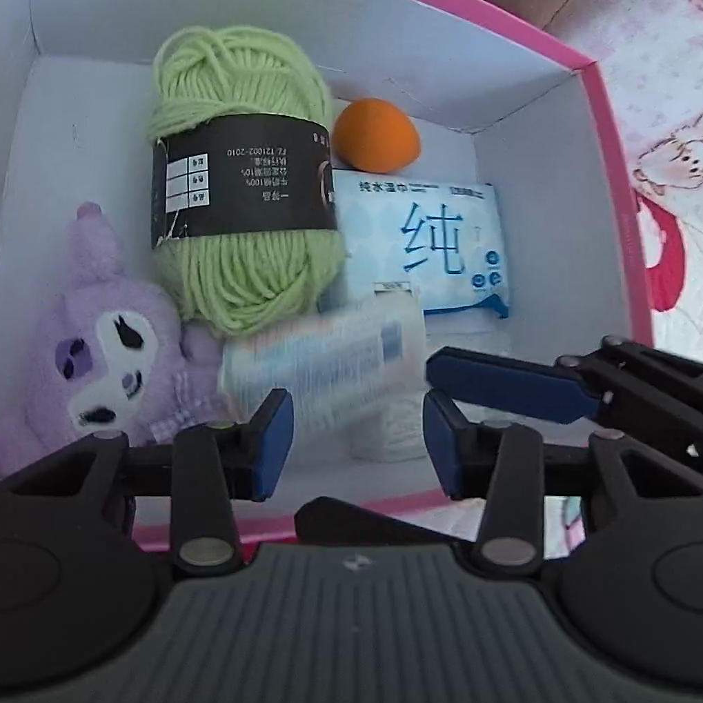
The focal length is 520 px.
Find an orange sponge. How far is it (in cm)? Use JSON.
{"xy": [374, 132], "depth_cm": 25.8}
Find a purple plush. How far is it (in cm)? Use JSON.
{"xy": [113, 359], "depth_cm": 16.9}
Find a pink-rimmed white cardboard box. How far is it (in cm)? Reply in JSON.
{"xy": [32, 125], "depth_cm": 20.4}
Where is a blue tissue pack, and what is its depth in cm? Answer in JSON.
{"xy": [427, 237], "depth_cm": 27.3}
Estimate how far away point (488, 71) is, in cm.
26.1
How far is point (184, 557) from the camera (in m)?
0.059
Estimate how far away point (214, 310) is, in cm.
18.6
